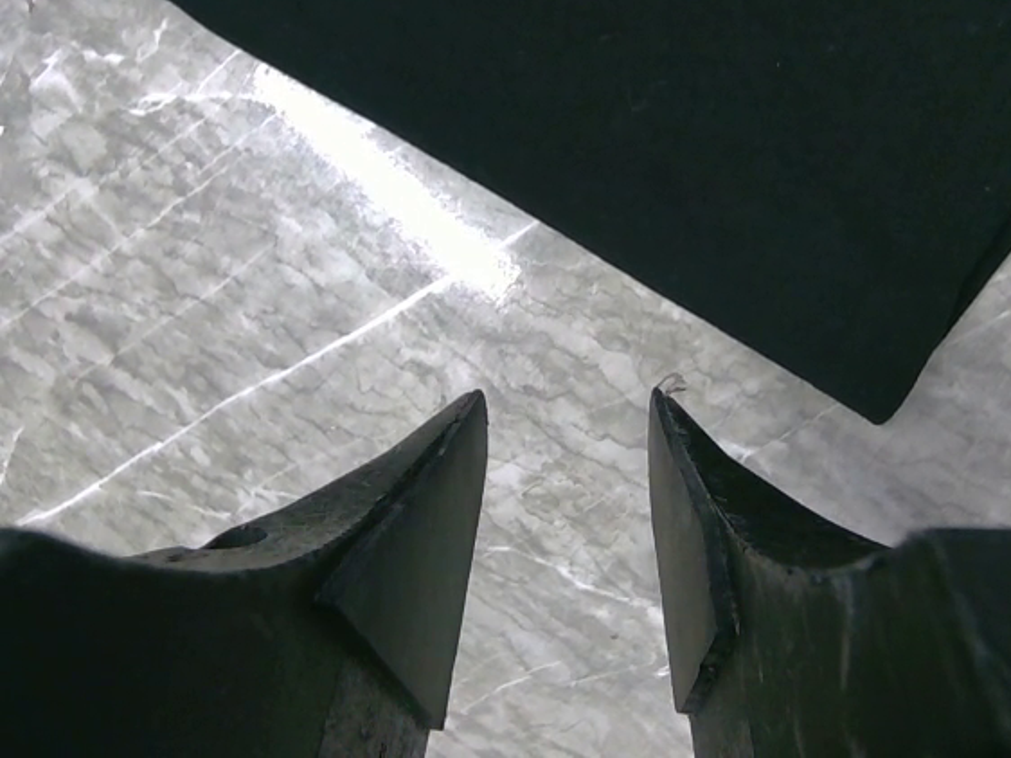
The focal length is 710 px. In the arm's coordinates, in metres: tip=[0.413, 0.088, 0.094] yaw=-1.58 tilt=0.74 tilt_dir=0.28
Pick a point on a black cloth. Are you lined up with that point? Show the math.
Black cloth: at (801, 108)
Spot straight below the gripper: (639, 337)
Gap right in the picture ≈ 0.046 m
Gap up in the picture ≈ 0.069 m
Picture right, in the arm's axes = (cos(yaw), sin(yaw)) = (cos(-1.58), sin(-1.58)) = (-0.009, -1.000)
Picture up, in the arm's axes = (-sin(yaw), cos(yaw)) = (1.000, -0.009)
Move = gap right * picture right + gap up * picture up = 0.046 * (-0.009, -1.000) + 0.069 * (1.000, -0.009) = (0.069, -0.047) m
Target = tip + move = (0.413, 0.088) + (0.069, -0.047) = (0.482, 0.041) m
Length of the move = sqrt(0.069^2 + (-0.047)^2) = 0.083 m
Lined up (within 0.02 m)? 0.083 >= 0.02, so no
